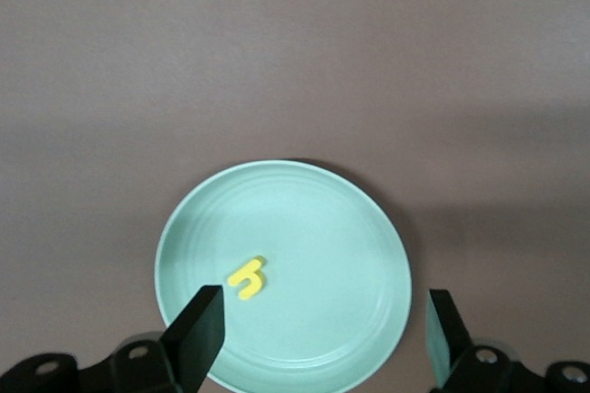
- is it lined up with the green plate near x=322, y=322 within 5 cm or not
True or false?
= false
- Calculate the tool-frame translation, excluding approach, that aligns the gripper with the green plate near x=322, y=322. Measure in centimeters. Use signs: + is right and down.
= [-1.5, 9.5]
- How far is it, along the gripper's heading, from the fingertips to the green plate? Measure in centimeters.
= 18.7
